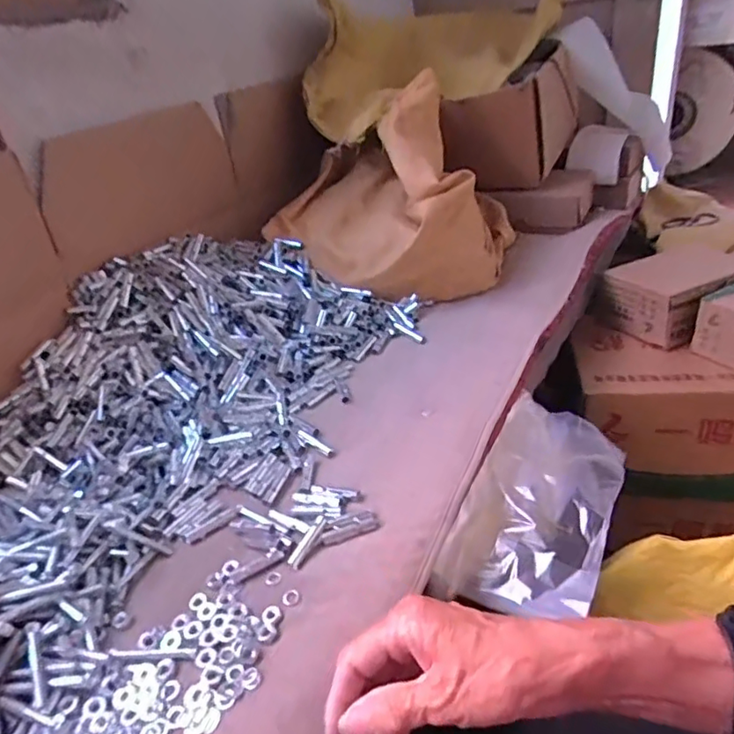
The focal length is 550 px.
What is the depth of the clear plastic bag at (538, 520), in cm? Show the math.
Edge pixels: (582, 418), (501, 612)
True span ~ 19.7 cm
Span in the image = sqrt((582 - 501)**2 + (612 - 418)**2) = 210 px
Depth = focal length * true span / span in the image = 550 * 19.7 / 210 = 51.6 cm
